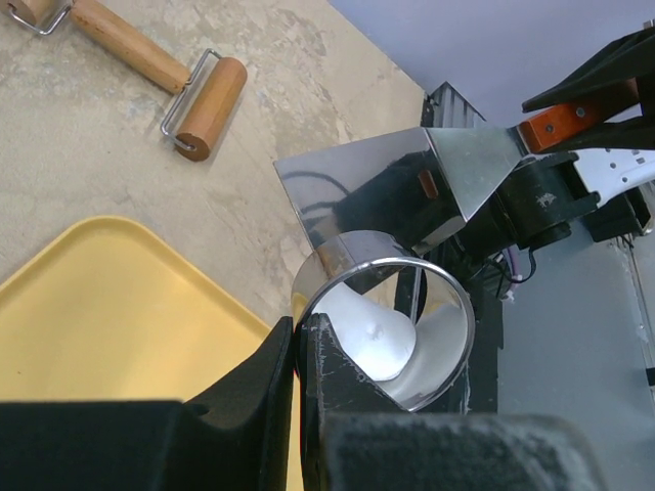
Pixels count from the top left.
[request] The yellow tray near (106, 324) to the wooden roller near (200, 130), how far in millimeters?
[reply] 157mm
